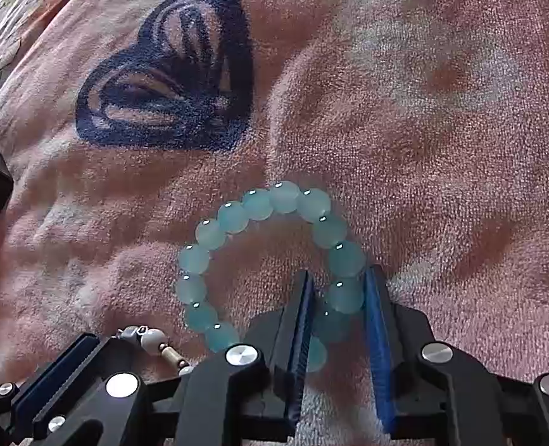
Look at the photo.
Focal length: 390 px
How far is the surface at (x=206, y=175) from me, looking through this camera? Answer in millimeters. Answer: 156 millimeters, roughly.
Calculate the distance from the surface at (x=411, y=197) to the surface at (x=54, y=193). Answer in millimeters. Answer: approx 188 millimeters
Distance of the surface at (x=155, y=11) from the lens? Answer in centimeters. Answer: Looks like 20.6 centimeters.
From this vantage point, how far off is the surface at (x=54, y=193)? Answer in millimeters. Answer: 198 millimeters from the camera.
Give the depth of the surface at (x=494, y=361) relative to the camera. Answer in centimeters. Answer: 9.2 centimeters, roughly.
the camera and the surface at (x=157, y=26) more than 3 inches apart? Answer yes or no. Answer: yes
